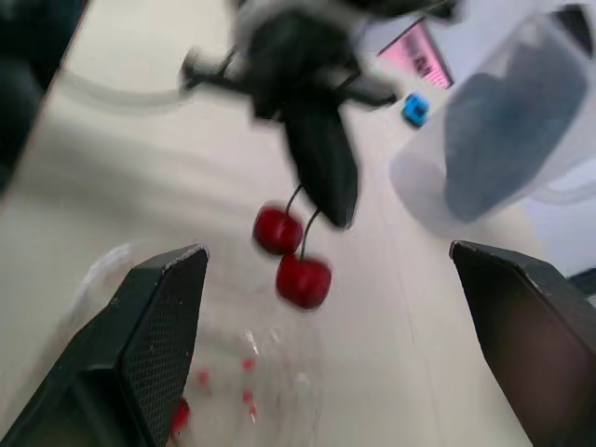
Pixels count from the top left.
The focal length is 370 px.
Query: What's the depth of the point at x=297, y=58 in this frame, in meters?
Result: about 0.169 m
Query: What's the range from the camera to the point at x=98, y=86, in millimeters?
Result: about 369 mm
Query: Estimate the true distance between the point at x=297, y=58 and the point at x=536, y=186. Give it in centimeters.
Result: about 40.7 cm
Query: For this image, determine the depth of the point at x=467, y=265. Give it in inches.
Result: about 3.7 in
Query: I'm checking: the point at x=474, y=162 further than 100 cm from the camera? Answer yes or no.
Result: no
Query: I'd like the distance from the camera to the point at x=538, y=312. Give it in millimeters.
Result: about 66 mm
